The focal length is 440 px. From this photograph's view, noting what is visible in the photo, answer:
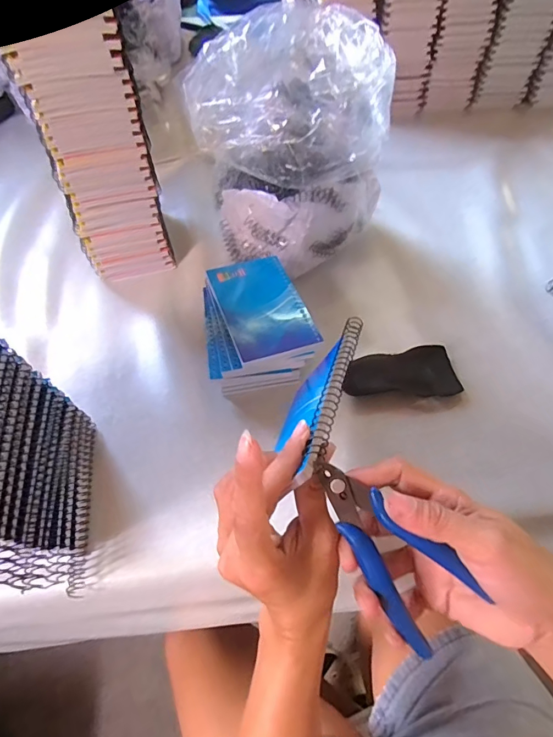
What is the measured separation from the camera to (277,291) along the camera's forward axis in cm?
44.9

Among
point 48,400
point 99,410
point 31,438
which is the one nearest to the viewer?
point 31,438

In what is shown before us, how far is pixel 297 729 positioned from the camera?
0.247 m

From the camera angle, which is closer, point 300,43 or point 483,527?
point 483,527

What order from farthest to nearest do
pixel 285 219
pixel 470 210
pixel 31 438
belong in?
1. pixel 470 210
2. pixel 285 219
3. pixel 31 438

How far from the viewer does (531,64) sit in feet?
2.472

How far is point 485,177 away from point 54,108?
57.8 cm

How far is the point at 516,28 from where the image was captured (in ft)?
2.366

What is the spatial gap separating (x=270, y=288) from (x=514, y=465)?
11.44 inches

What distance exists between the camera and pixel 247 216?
49.5 cm

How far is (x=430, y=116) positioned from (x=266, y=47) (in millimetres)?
496

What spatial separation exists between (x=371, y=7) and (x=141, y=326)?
602 millimetres

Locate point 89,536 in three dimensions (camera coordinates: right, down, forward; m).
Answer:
(-0.156, 0.140, 0.358)

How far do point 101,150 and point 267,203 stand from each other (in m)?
0.170

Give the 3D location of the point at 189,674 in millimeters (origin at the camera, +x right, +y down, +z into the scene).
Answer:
(-103, 365, 505)

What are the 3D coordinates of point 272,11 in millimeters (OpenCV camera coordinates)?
(-4, -344, 437)

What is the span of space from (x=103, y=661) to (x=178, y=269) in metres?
0.898

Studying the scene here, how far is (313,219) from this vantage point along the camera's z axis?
0.480 metres

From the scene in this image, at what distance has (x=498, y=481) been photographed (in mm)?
397

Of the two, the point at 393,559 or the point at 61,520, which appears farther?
the point at 61,520

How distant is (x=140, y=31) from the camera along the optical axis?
722 millimetres

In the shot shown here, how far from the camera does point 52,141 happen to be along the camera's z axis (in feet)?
1.371

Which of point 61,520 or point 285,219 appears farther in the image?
point 285,219
